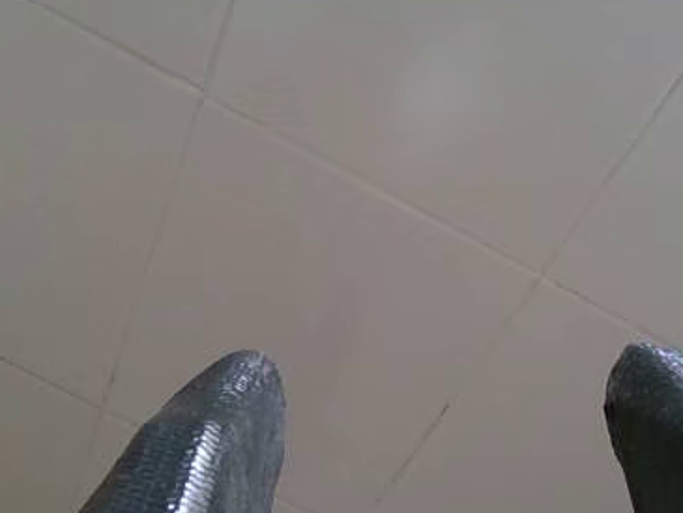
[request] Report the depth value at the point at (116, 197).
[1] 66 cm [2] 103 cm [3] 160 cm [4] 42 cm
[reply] 4
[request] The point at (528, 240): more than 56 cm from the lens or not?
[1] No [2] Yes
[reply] 1
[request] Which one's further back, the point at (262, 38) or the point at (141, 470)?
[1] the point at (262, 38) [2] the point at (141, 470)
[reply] 1
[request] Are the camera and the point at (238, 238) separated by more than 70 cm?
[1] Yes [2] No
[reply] 2
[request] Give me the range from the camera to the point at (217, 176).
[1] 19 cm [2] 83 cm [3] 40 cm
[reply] 3
